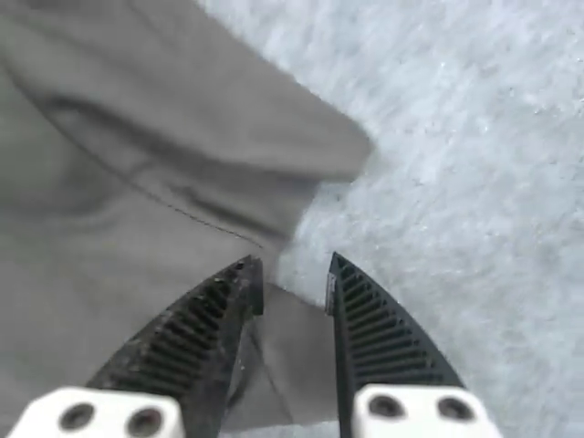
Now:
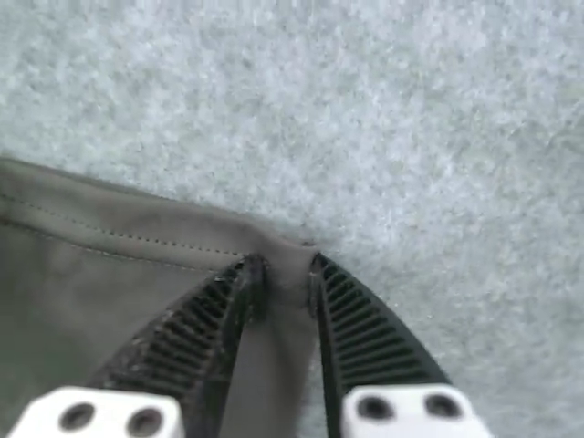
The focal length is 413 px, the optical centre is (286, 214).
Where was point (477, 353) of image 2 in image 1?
[472, 277]
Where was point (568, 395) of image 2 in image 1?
[533, 321]
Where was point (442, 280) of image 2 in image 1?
[458, 217]
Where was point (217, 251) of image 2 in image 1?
[297, 164]
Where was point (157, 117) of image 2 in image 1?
[271, 49]
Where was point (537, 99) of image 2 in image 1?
[556, 91]
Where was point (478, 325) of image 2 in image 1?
[477, 255]
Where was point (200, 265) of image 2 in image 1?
[281, 173]
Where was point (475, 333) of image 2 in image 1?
[474, 261]
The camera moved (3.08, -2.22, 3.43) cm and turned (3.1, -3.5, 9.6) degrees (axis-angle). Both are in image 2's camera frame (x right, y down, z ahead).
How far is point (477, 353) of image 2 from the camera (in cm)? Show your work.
In image 1: (472, 277)
Lens distortion: small
Without the rotation = (472, 277) rotated by (-3.1, 3.5, -9.6) degrees = (515, 267)
Parallax in y = 267 - 353 = -86 px
Pixels from centre = 267 - 214 = 53 px
Depth = (focal length × move down - pixels from centre × move ahead) / parallax = (413 × (-2.22) - 53 × 3.43) / (-86) = (-916.86 - 181.79) / (-86) = -1098.65 / (-86) = 12.8 cm
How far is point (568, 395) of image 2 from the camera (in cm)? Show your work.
In image 1: (533, 321)
Lens distortion: small
Without the rotation = (533, 321) rotated by (-3.1, 3.5, -9.6) degrees = (590, 303)
Parallax in y = 303 - 395 = -92 px
Pixels from centre = 303 - 214 = 89 px
Depth = (focal length × move down - pixels from centre × move ahead) / parallax = (413 × (-2.22) - 89 × 3.43) / (-92) = (-916.86 - 305.27) / (-92) = -1222.13 / (-92) = 13.3 cm
